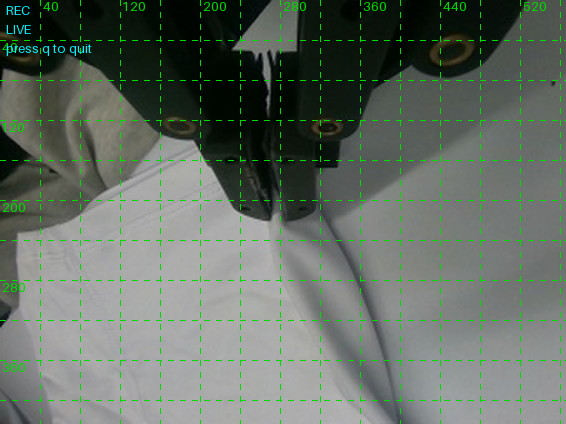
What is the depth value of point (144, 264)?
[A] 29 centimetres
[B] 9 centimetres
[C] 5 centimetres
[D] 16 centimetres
D
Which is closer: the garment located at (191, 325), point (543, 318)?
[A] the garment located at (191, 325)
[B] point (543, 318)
B
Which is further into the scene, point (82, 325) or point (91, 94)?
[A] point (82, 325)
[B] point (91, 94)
B
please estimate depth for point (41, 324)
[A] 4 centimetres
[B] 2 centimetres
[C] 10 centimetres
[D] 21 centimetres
D
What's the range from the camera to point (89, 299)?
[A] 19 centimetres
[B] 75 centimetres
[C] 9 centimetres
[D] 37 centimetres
A
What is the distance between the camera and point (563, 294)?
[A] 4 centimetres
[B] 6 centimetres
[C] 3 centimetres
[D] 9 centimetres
D
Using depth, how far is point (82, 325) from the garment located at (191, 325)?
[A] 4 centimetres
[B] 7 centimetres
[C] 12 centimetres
B
